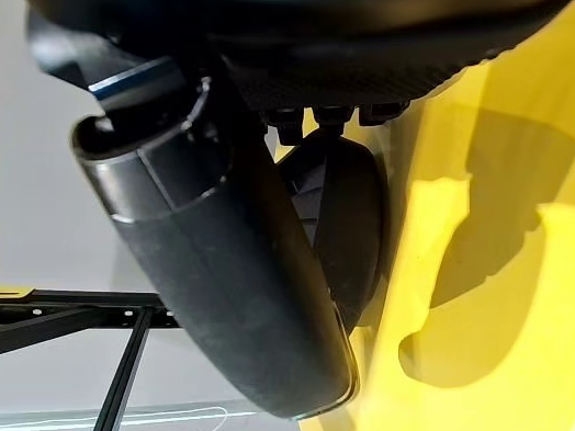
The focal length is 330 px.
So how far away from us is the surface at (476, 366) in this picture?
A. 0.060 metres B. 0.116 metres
B. 0.116 metres

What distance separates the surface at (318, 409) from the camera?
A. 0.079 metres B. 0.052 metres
A. 0.079 metres

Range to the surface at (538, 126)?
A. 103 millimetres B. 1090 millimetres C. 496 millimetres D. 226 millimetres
A. 103 millimetres

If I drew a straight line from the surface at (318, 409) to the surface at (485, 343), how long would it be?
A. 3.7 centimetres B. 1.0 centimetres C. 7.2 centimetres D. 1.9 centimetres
C. 7.2 centimetres

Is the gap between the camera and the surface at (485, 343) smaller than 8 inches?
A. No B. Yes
B. Yes

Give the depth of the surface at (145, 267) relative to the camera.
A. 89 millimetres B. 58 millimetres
B. 58 millimetres

